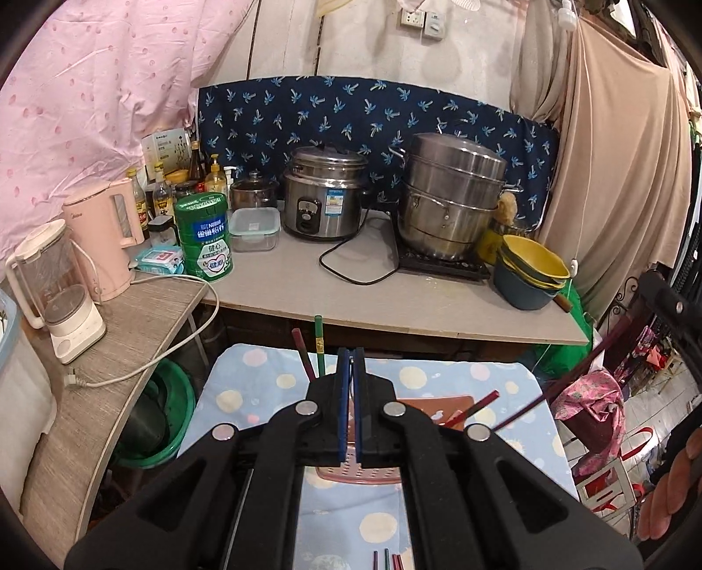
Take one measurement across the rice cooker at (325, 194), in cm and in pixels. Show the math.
Real size: about 22.4 cm
Edge pixels: (285, 189), (361, 199)
Size in pixels = sqrt((361 - 285)^2 + (199 - 189)^2) = 77 px
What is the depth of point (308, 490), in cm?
29.3
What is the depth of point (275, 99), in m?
0.79
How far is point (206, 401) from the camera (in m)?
0.39
